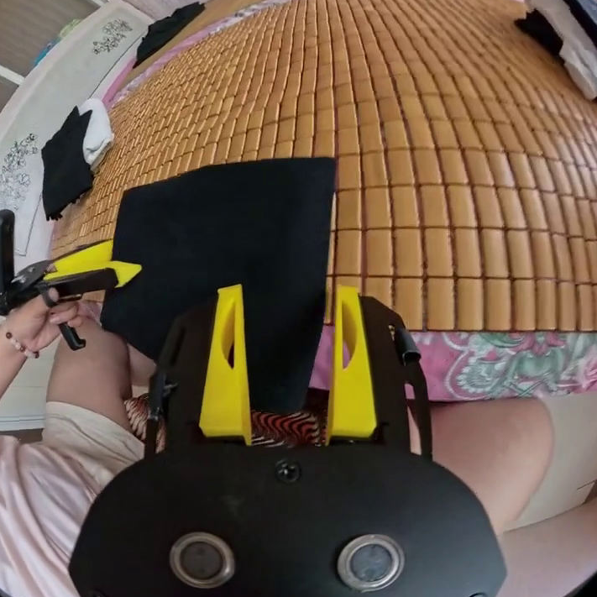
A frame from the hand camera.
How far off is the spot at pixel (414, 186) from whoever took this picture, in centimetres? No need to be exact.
20 cm.
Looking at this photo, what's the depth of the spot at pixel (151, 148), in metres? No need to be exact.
0.39 m.
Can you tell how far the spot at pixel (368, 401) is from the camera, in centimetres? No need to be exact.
7 cm.
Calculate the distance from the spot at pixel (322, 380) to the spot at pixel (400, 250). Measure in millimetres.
141 mm.
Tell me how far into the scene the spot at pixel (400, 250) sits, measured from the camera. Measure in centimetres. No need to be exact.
20 cm.
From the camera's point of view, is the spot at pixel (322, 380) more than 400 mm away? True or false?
False.
